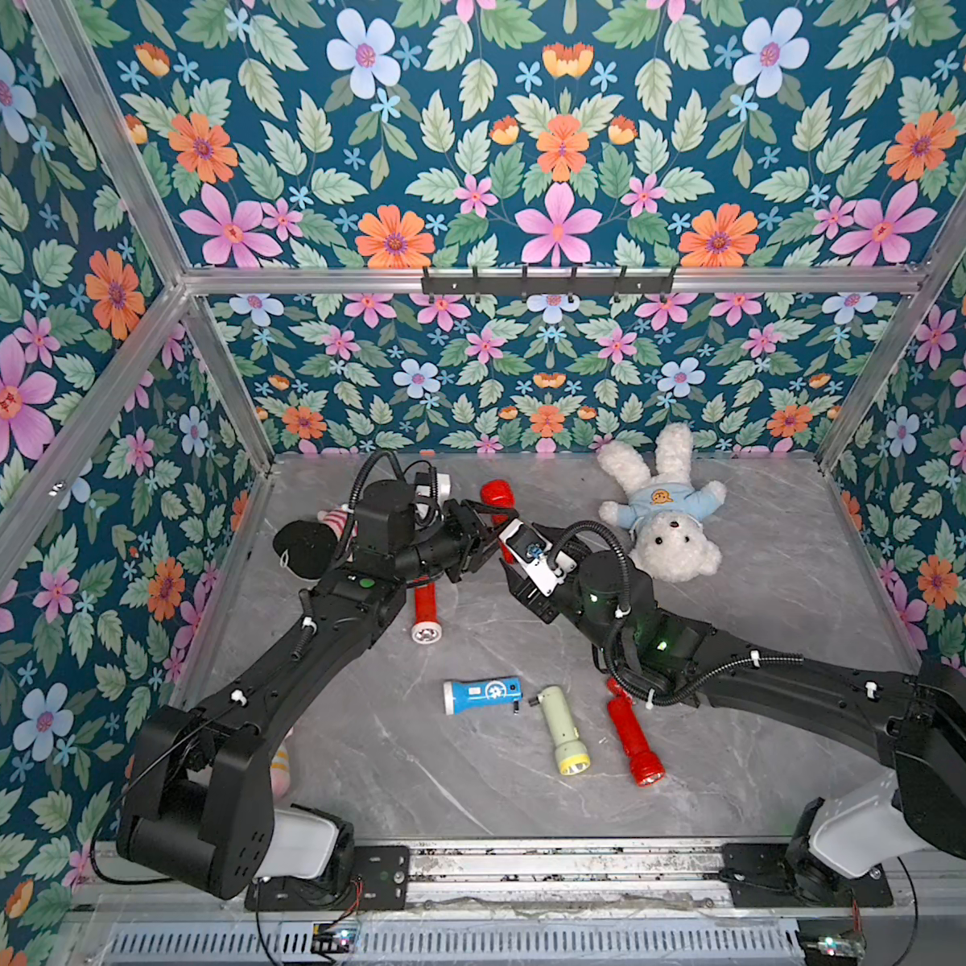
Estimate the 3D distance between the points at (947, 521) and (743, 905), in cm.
66.0
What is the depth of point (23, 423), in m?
0.678
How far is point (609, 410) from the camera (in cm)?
118.4
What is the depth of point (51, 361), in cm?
71.8
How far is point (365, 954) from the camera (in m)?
0.708
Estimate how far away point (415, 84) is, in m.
0.752
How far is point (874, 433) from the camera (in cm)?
111.7
